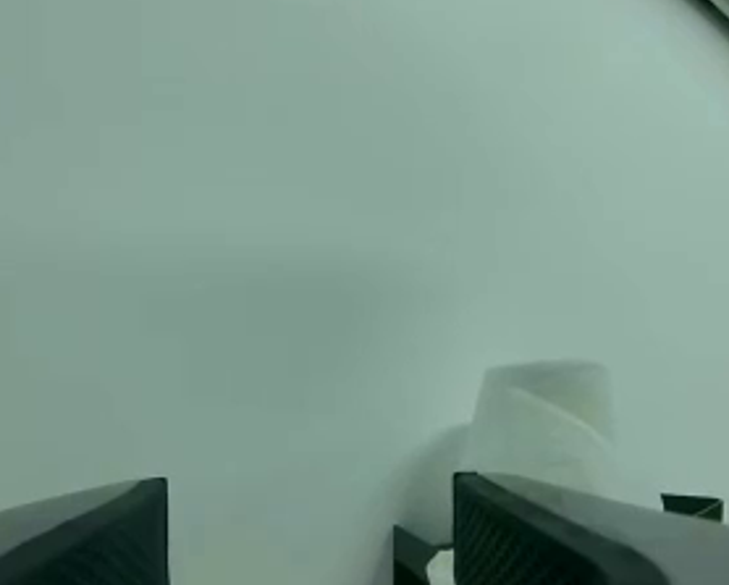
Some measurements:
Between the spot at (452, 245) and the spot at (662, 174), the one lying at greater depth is the spot at (662, 174).
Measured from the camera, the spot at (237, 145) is 10 inches away.
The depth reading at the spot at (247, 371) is 9 inches.
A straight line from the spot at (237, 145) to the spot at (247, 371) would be 6 inches long.
